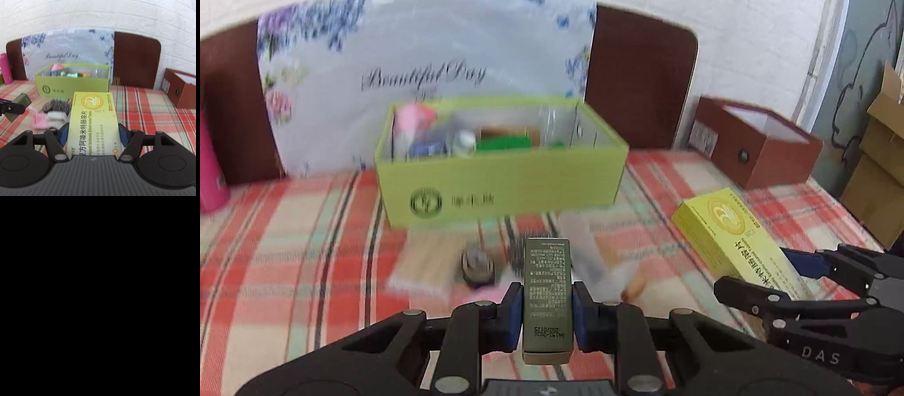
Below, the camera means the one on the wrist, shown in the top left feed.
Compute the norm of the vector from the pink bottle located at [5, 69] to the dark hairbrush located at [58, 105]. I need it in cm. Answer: 51.3 centimeters
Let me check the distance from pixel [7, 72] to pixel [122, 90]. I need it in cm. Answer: 66.2 centimeters
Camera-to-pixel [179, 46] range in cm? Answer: 39.6 centimeters
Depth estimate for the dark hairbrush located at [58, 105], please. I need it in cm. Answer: 29.8 centimeters
